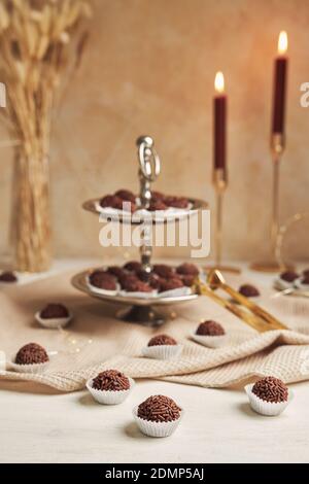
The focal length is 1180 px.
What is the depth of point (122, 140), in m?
1.717
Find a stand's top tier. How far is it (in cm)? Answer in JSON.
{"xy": [145, 194], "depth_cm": 136.1}
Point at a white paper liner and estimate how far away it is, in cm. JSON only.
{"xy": [109, 393], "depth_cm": 111.8}
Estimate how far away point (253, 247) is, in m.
1.751
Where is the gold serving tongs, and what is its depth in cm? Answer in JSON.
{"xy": [242, 301], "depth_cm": 134.1}
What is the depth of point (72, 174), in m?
1.737
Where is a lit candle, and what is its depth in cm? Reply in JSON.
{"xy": [280, 85], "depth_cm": 159.9}
